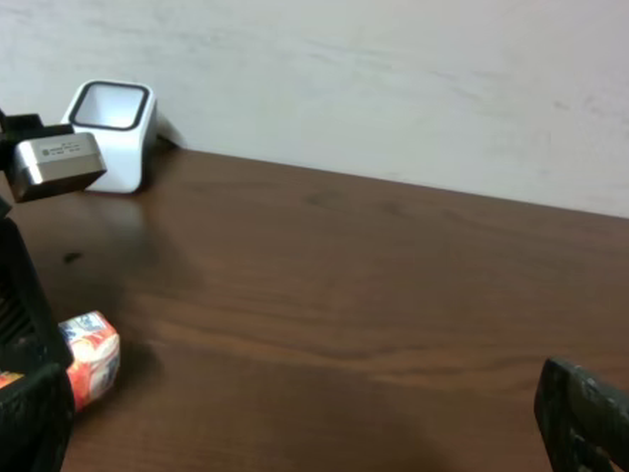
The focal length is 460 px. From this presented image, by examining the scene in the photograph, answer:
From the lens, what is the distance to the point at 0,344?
203mm

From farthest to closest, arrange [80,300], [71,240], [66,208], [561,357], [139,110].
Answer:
[139,110] → [66,208] → [71,240] → [561,357] → [80,300]

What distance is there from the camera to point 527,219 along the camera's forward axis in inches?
22.28

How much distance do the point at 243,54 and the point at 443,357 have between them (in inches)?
15.81

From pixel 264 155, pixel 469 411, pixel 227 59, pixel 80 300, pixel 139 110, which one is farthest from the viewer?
pixel 264 155

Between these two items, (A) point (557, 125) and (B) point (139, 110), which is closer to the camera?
(B) point (139, 110)

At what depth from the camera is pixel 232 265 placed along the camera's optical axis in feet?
1.322

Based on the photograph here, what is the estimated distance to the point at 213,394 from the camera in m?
0.285

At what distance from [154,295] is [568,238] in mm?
460

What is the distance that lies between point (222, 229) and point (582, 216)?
0.457 m

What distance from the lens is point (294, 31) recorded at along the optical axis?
52.2cm

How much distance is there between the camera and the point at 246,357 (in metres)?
0.315

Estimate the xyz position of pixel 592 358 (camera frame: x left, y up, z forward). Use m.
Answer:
(-0.218, -0.096, 0.368)

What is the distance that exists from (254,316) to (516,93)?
406mm

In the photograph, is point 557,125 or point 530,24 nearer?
point 530,24

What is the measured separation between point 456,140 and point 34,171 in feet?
1.571

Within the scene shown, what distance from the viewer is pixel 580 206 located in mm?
605

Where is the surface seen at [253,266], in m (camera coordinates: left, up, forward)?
(0.054, -0.027, 0.405)

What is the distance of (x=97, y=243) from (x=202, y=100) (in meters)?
0.248

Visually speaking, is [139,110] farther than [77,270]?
Yes

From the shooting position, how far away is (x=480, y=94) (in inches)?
21.38

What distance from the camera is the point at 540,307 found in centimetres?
41.7

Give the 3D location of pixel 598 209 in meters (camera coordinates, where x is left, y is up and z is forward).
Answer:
(-0.366, 0.034, 0.605)
